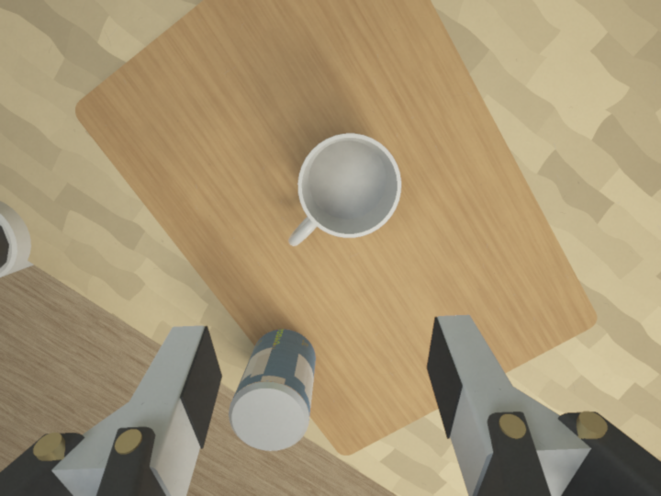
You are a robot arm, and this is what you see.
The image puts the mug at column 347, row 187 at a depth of 38.8 cm.
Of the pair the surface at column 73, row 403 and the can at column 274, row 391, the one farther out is the surface at column 73, row 403.
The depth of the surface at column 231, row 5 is 35.2 cm.
